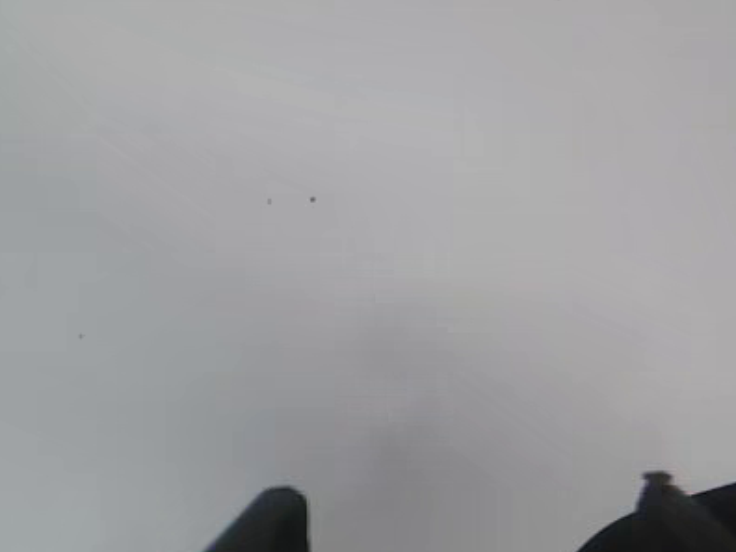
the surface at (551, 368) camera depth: 0.304m
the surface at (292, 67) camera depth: 0.283m
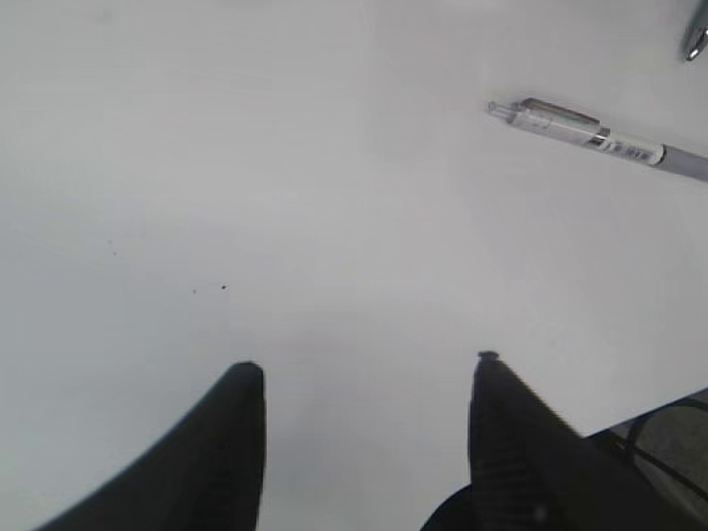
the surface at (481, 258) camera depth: 0.324m
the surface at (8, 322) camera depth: 0.280m
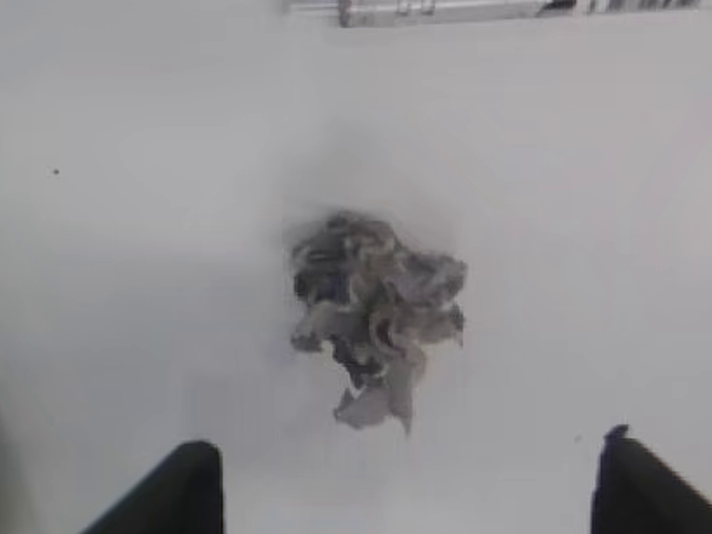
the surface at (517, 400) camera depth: 0.209m
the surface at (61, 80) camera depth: 0.180m
